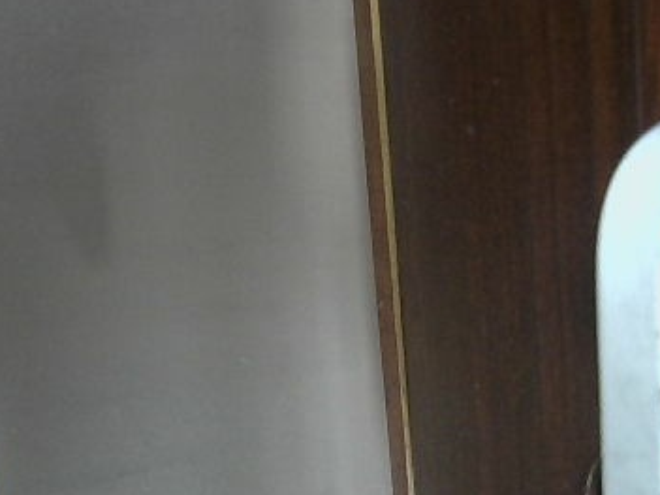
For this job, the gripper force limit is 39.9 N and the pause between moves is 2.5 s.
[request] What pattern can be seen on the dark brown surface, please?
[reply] A streaky wood grain
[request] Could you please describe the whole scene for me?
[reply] A plain grey surface fills the left side, and a dark brown, wood-like surface fills most of the right. A reddish-brown strip with a thin gold-coloured line runs between them. A pale object with a rounded corner comes into view at the right edge.
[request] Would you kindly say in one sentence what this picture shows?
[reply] It is a close view of a grey surface beside a dark brown, wood-like one, with a pale rounded object partly visible at the right.
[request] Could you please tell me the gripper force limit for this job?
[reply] The gripper force limit is 39.9 N.
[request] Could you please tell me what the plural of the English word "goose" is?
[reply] Geese
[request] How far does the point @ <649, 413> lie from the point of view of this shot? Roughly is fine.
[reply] 11 cm
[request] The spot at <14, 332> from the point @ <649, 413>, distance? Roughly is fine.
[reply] 17 cm
